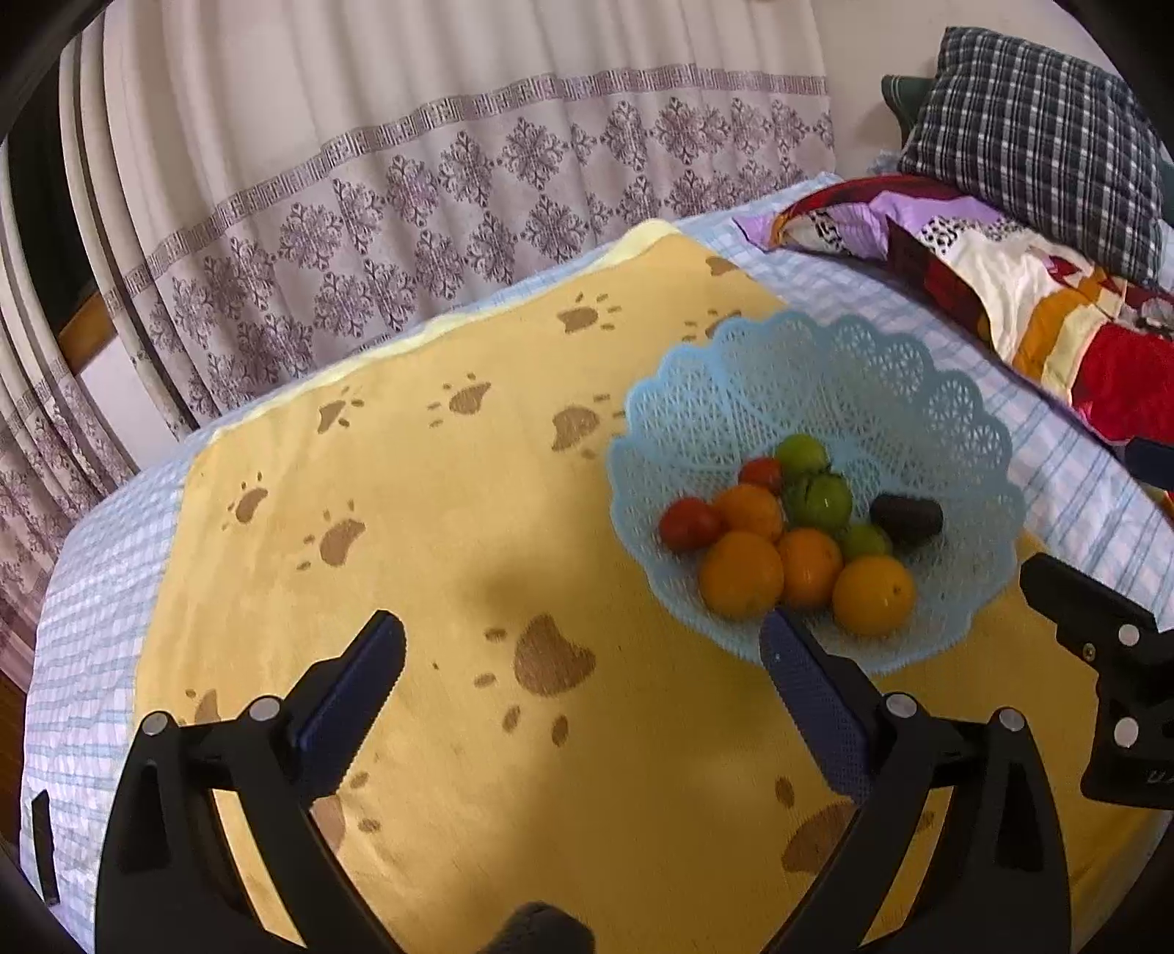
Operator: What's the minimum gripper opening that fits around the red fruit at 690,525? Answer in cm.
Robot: 2.9 cm.
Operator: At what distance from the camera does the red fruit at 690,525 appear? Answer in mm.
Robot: 198 mm.
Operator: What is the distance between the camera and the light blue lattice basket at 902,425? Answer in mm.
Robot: 218 mm.
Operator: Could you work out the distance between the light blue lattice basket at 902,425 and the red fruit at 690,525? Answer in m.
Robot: 0.153 m.
